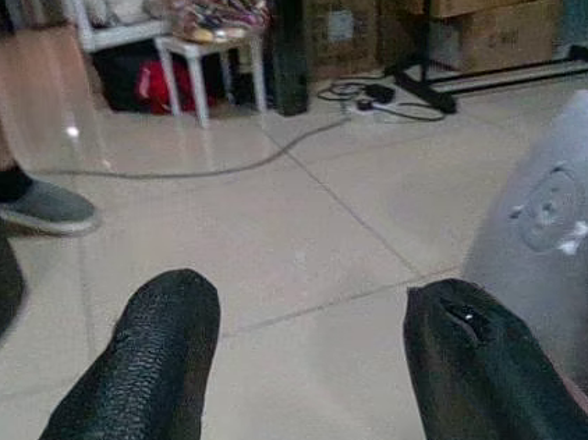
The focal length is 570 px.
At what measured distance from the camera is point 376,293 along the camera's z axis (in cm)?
95.3

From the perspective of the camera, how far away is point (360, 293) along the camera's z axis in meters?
0.957

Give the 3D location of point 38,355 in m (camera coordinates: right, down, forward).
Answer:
(-0.414, 0.220, 0.896)

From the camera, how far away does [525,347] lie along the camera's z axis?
71mm

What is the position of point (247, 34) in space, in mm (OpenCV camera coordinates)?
(-129, -512, 1615)

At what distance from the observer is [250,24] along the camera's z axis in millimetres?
1616

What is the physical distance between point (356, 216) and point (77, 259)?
575 mm

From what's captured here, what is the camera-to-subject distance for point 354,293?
0.959 meters

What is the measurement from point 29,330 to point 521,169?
0.808 meters

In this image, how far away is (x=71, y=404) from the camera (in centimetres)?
6.1

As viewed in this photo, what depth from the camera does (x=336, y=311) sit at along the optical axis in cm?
92.3

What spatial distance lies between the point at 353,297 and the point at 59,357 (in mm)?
488

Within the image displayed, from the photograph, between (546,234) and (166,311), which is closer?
(166,311)

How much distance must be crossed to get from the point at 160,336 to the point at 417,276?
94.7 centimetres

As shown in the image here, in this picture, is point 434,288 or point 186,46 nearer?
point 434,288

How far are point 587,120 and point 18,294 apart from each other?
939 millimetres

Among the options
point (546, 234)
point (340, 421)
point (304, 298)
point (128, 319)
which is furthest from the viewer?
point (304, 298)

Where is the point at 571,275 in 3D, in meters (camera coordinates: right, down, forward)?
(0.229, 0.046, 0.479)

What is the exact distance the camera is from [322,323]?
0.902 metres

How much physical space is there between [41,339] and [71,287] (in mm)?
144

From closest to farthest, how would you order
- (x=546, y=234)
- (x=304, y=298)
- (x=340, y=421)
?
(x=546, y=234) < (x=340, y=421) < (x=304, y=298)

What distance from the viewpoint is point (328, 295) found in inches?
37.86
